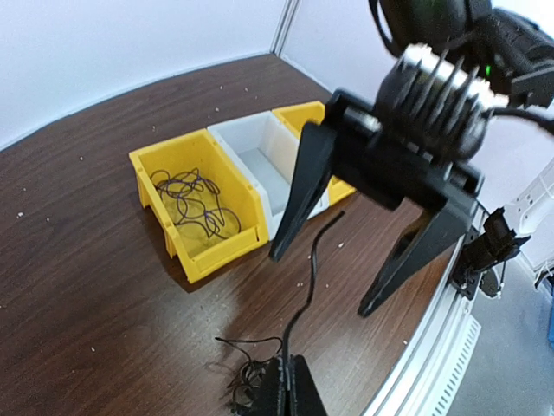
Next: point 458,152 or the grey bin at 252,147, which is closer to the camera?
Answer: Point 458,152
How far is it from point 106,106 over to the grey bin at 252,147? Answer in cm.
Answer: About 31.4 cm
depth check: point 55,316 beyond point 402,363? Write 1 for yes and 0 for no.
Answer: 0
Which is the closer of the two, point 191,220 or point 106,106?
Answer: Point 191,220
Tell me the distance from the viewpoint to point 181,203. Answer in cm.
Answer: About 40.6 cm
How far away from the viewer does point 296,93 sit? Answer in cm.
Answer: About 67.2 cm
